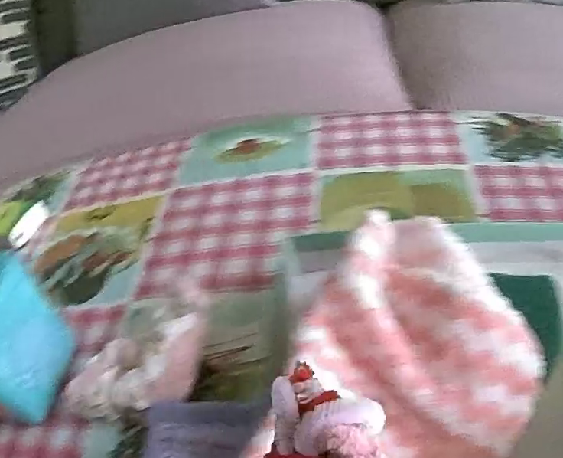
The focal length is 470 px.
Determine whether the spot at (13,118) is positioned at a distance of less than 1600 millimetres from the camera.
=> yes
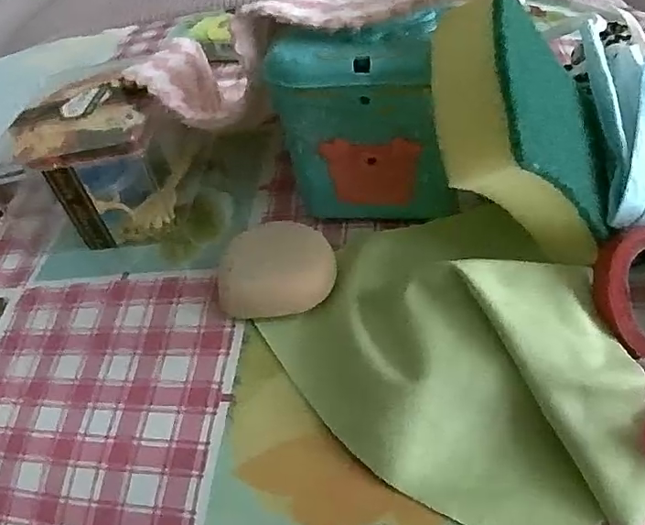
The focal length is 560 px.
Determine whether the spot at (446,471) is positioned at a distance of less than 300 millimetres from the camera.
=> yes
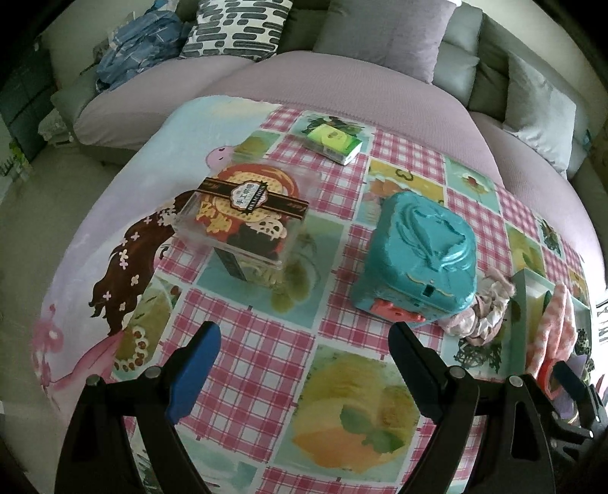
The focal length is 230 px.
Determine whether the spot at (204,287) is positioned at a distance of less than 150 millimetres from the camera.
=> no
